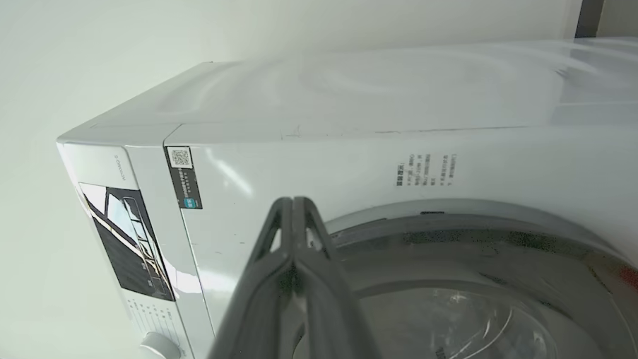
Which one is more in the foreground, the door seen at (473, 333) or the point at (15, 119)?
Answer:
The door seen at (473, 333) is nearer.
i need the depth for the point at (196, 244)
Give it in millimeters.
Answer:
360 mm.
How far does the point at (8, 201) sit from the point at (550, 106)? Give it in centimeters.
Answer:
Around 141.6 cm.
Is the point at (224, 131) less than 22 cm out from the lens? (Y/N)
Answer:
N
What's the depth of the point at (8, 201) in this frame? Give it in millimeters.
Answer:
I'd say 1034 mm.
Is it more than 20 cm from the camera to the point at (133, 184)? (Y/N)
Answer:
Y
